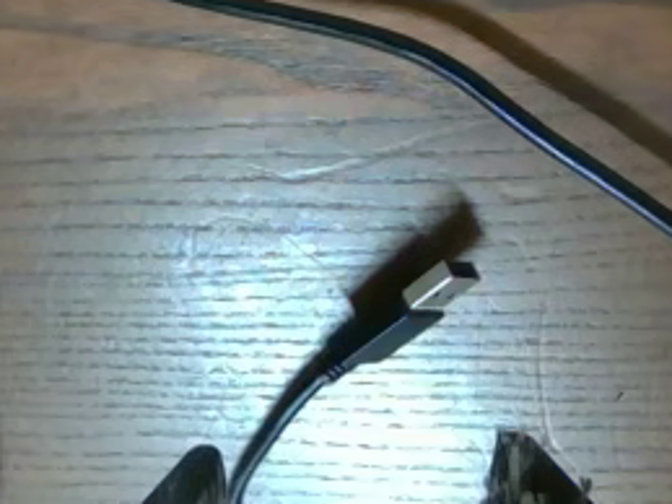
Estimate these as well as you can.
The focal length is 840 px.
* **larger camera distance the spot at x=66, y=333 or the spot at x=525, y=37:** spot at x=66, y=333
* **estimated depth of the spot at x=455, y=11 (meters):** 0.164
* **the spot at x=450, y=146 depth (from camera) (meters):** 0.175
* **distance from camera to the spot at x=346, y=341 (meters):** 0.196
